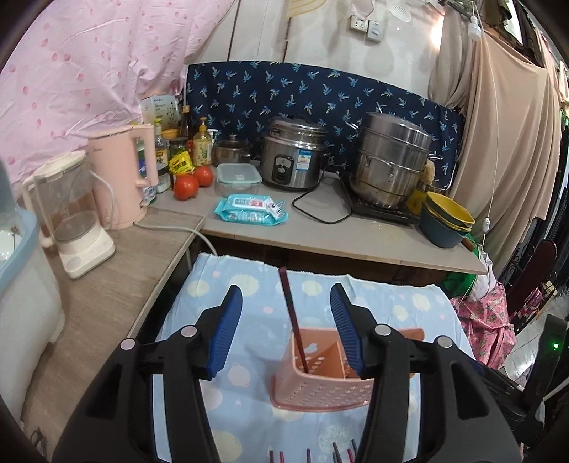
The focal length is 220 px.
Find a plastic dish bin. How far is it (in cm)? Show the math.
Location: (244, 179)
Edges: (216, 180), (261, 180)
Span in pixels = 261 - 216 = 45 px
Physical span ≈ 14.7 cm
Depth = focal length · physical span / span in pixels = 220 · 14.7 / 45 = 71.9 cm
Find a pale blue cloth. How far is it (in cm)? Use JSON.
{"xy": [242, 415], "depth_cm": 22.1}
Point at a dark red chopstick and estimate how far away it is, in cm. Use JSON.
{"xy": [285, 283], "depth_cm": 18.6}
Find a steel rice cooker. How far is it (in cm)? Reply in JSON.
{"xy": [295, 151], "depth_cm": 72.0}
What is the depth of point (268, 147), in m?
0.75
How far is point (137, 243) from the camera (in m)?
0.41
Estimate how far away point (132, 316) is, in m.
0.27
